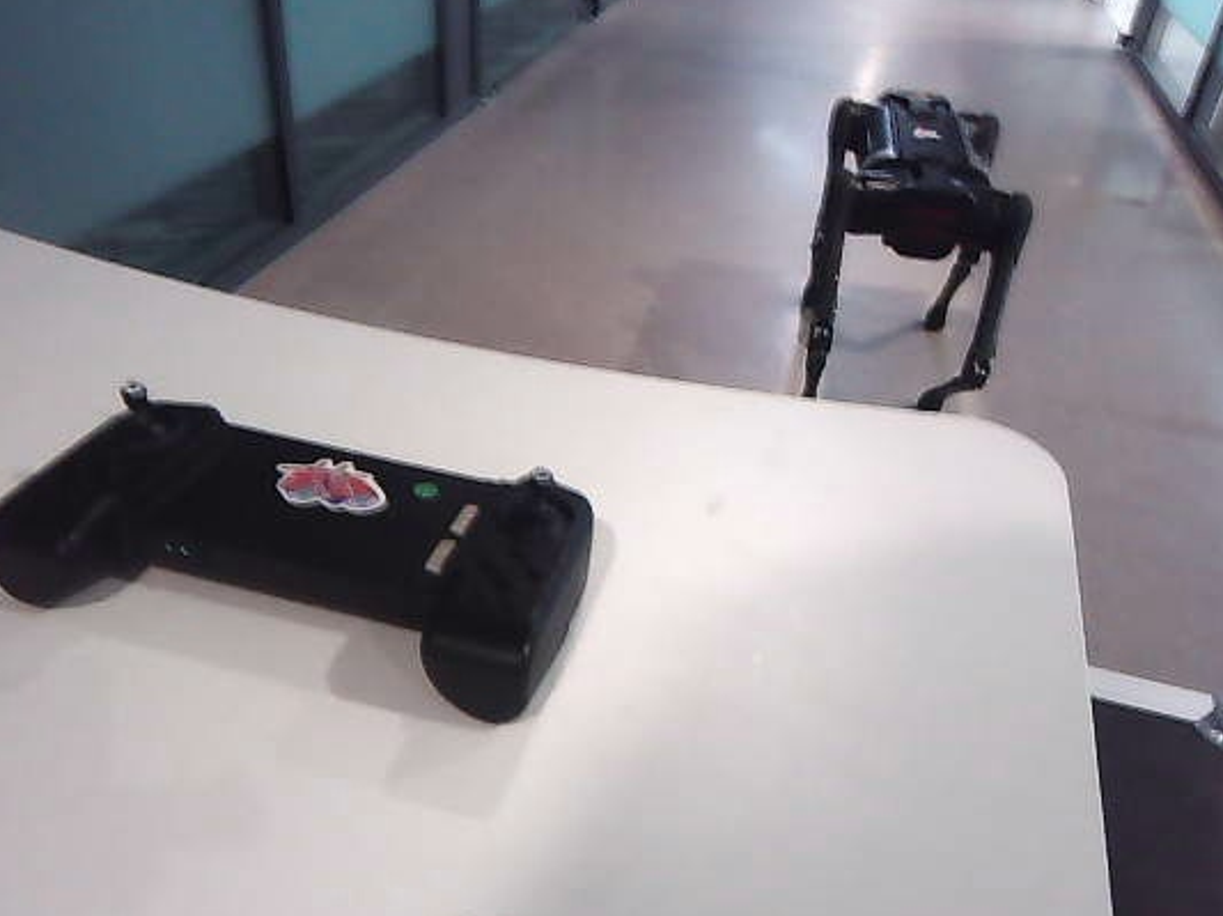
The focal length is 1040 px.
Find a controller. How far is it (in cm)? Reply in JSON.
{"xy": [297, 536], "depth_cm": 40.0}
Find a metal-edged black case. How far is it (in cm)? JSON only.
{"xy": [1189, 910], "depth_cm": 54.0}
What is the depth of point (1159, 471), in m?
1.813
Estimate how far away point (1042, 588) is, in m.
0.438
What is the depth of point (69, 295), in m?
0.611
